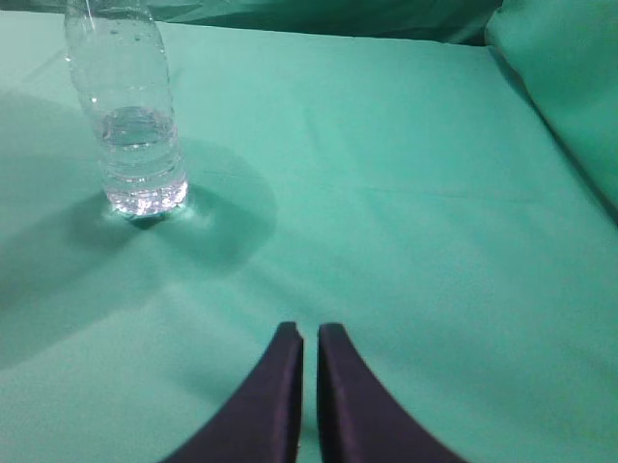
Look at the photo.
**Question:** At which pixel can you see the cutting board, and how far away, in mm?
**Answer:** Not in the image.

**Question:** Find the bottle. Give the pixel, then the depth in mm.
**Answer:** (128, 116), 296mm

